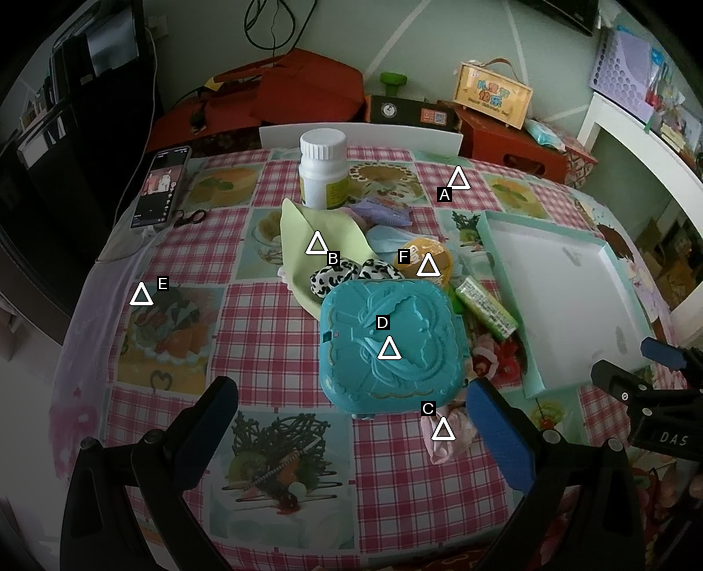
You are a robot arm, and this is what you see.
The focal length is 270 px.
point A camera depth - 15 inches
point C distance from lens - 7 inches
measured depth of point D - 5 inches
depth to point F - 8 inches
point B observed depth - 9 inches
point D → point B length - 5 inches
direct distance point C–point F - 5 inches
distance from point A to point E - 19 inches
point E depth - 10 inches
